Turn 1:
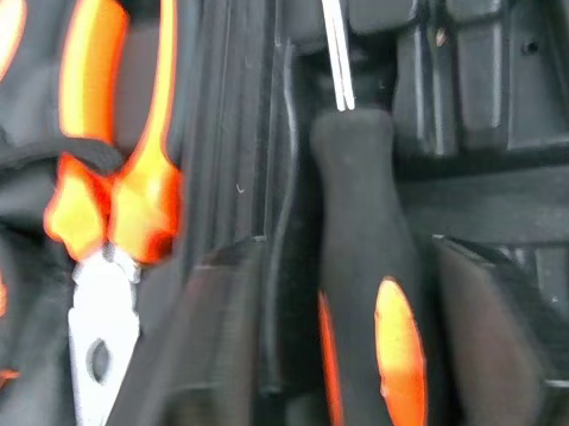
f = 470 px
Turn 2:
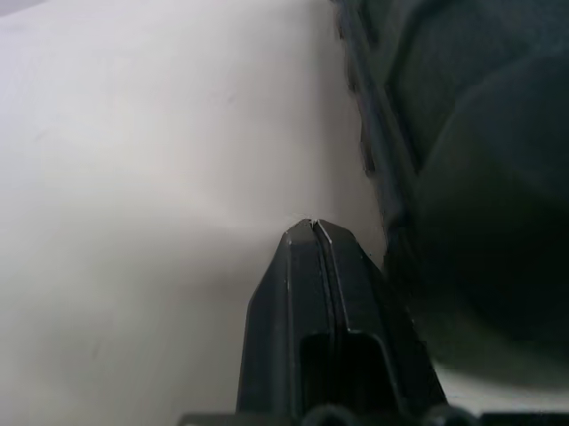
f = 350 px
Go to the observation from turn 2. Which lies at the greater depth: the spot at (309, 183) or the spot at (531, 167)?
The spot at (309, 183)
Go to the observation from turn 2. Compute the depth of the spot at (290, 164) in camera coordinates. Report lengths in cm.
Around 11.4 centimeters
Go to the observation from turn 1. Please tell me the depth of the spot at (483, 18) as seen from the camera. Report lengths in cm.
Around 9.8 centimeters
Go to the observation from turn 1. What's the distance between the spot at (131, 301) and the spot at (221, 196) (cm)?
Around 3.6 centimeters
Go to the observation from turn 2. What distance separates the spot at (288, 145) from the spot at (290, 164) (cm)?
Around 0.9 centimeters
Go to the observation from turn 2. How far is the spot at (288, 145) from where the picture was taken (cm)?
Around 11.9 centimeters
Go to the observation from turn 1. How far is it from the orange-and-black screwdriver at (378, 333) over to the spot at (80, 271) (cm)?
Around 8.8 centimeters
